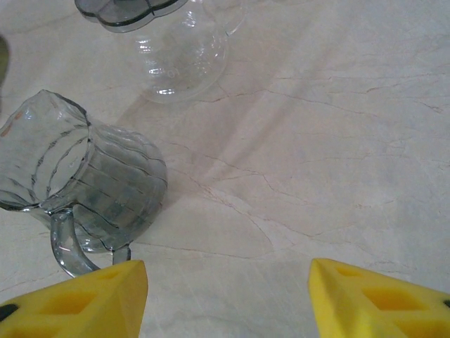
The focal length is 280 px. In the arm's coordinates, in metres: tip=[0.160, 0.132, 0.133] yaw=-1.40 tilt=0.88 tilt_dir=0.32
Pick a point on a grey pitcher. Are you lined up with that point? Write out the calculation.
Grey pitcher: pixel (89, 177)
Going straight down, the gripper lands at: (256, 281)
Offset right in the picture ~ -0.089 m
Offset up in the picture ~ 0.058 m
Picture right, in the arm's axes = (cos(yaw), sin(yaw)) = (cos(-1.40), sin(-1.40)) = (0.170, -0.985)
Picture up, in the arm's axes = (-sin(yaw), cos(yaw)) = (0.985, 0.170)
Move = offset right * picture right + offset up * picture up = -0.089 * (0.170, -0.985) + 0.058 * (0.985, 0.170) = (0.042, 0.098) m
Goal = tip + move = (0.160, 0.132) + (0.042, 0.098) = (0.202, 0.230) m
Distance to move = sqrt(0.042**2 + 0.098**2) = 0.107 m
Lined up (within 0.02 m)? 0.107 >= 0.02, so no
